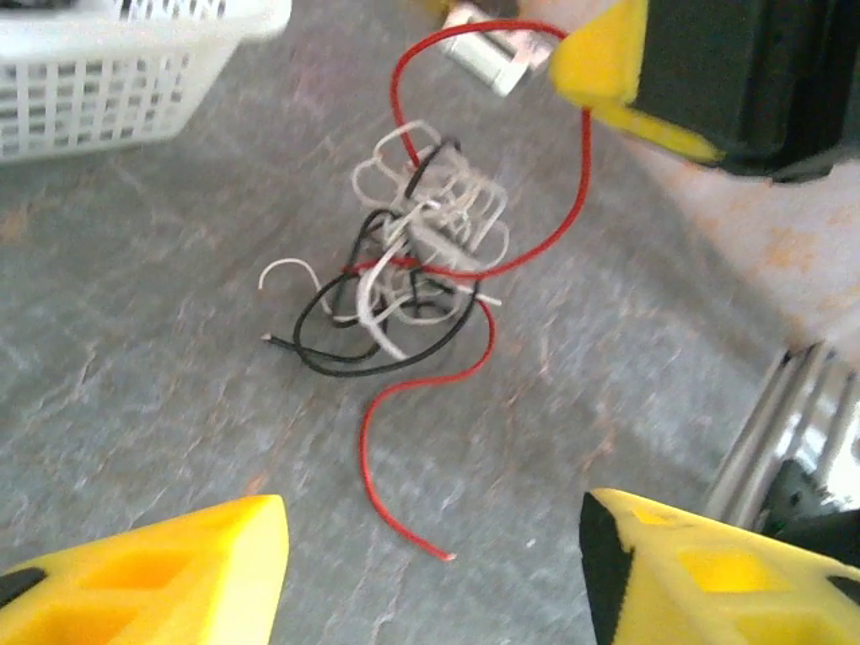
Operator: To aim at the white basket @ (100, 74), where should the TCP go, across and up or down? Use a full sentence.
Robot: Pointing the fingers straight at the white basket calls for a shift of 14.2 cm to the left and 7.0 cm up.
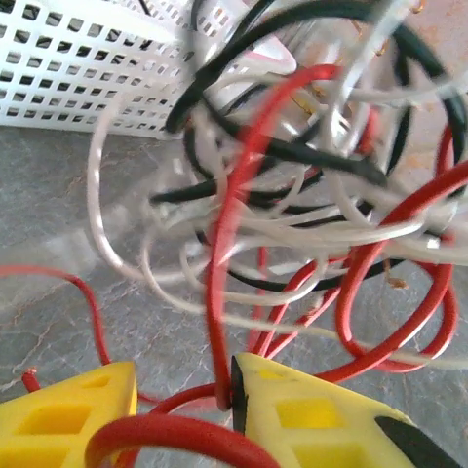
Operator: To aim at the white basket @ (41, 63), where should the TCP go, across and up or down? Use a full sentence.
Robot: Pointing the fingers straight at the white basket calls for a shift of 7.5 cm to the left and 6.6 cm up.
